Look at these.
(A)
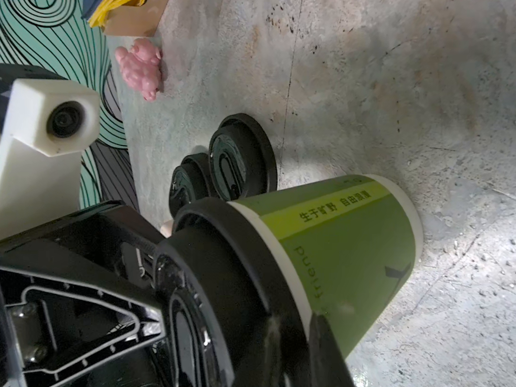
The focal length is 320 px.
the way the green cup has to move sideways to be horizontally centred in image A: left.
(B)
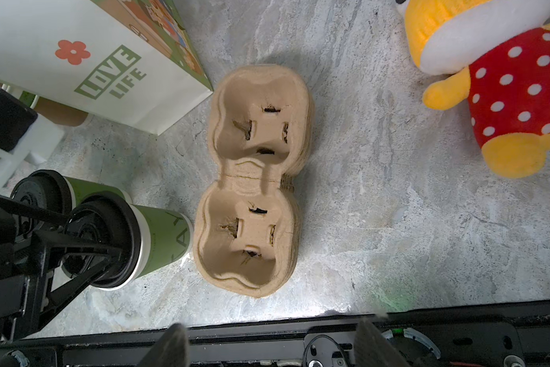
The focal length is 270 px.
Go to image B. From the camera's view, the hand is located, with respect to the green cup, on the right.
